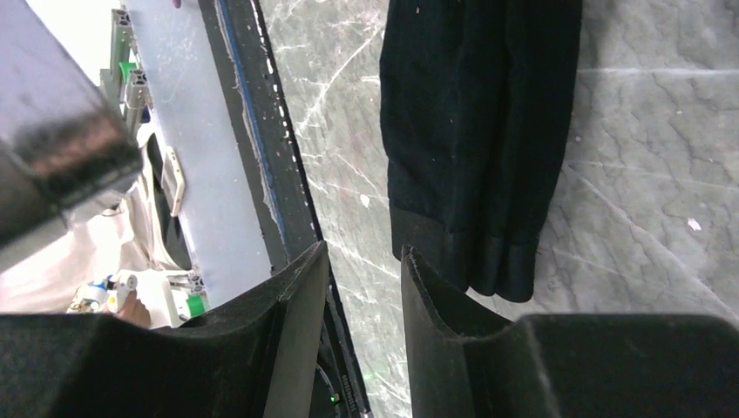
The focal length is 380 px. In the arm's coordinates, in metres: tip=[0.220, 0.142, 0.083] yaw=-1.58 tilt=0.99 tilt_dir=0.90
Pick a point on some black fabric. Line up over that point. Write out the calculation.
Black fabric: at (478, 60)
Where the gripper would land: (444, 225)
Error right in the image: about 0.017 m
Error up in the image: about 0.071 m
Image right, in the arm's axes = (cos(yaw), sin(yaw)) = (cos(-1.58), sin(-1.58)) = (-0.009, -1.000)
Image up, in the arm's axes = (-sin(yaw), cos(yaw)) = (1.000, -0.009)
Move = error right * image right + error up * image up = 0.017 * (-0.009, -1.000) + 0.071 * (1.000, -0.009) = (0.071, -0.018) m
Target = tip + move = (0.220, 0.142) + (0.071, -0.018) = (0.291, 0.124) m
Distance to move = sqrt(0.071^2 + (-0.018)^2) = 0.073 m
Lined up before the move (within 0.02 m)? 0.073 >= 0.02, so no
